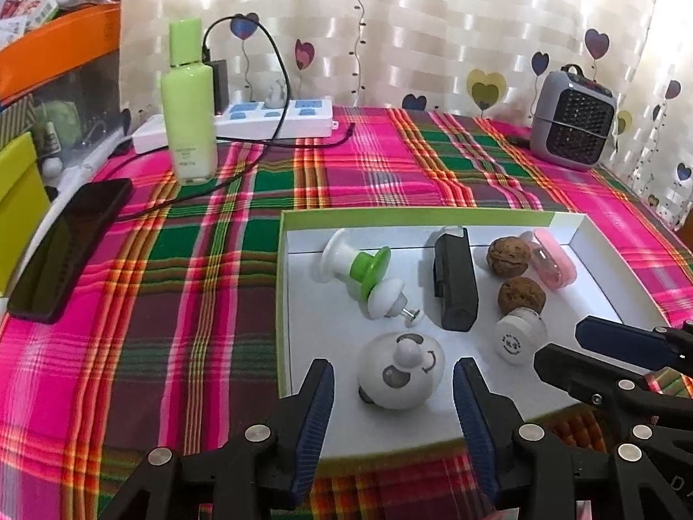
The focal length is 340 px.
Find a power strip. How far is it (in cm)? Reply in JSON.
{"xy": [308, 118], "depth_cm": 34.0}
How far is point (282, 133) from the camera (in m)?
0.344
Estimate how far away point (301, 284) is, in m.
0.202
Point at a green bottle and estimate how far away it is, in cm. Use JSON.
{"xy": [186, 88], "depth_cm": 20.4}
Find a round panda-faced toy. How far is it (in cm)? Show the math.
Location: (400, 367)
Opposite edges: (359, 364), (441, 376)
Span in pixels = √((441 - 359)² + (376 - 364)²) = 83 px
Real span ≈ 3.9 cm
Depth = focal length · real span / span in pixels = 340 · 3.9 / 83 = 16.0 cm
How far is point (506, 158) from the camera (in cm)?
39.5
